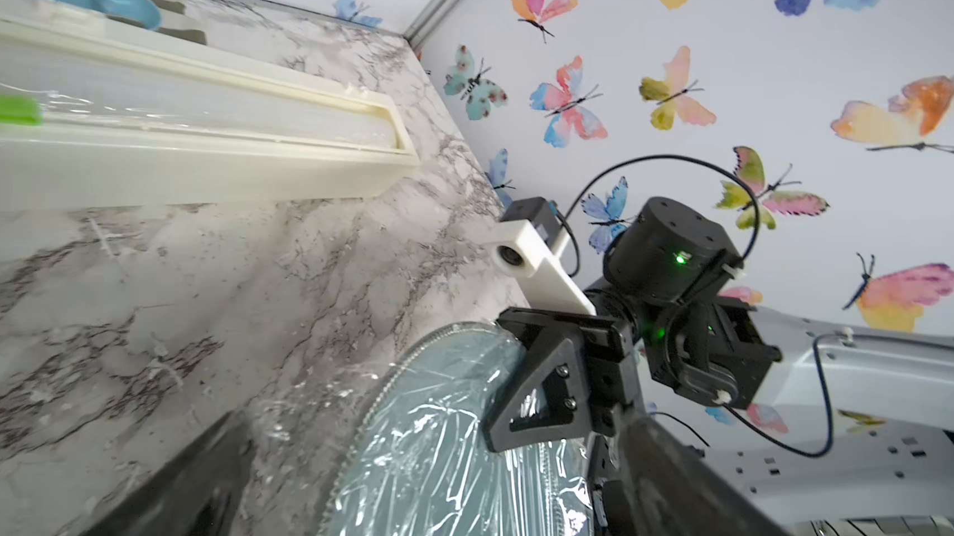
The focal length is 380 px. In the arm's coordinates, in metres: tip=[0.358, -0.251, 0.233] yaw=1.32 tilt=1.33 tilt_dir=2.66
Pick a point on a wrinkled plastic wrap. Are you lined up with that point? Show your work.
Wrinkled plastic wrap: pixel (422, 481)
Spot straight below the gripper: (161, 519)
Error right in the picture ~ 0.057 m
Error up in the picture ~ 0.005 m
Picture right, in the arm's axes = (cos(yaw), sin(yaw)) = (cos(1.32), sin(1.32)) = (0.248, 0.969)
Picture up, in the arm's axes = (-sin(yaw), cos(yaw)) = (-0.969, 0.248)
Move = error right * picture right + error up * picture up = 0.057 * (0.248, 0.969) + 0.005 * (-0.969, 0.248) = (0.009, 0.056) m
New position = tip + move = (0.358, -0.251) + (0.009, 0.056) = (0.367, -0.195) m
Length of the move = sqrt(0.009**2 + 0.056**2) = 0.057 m
Lined up (within 0.02 m)? 0.057 >= 0.02, so no
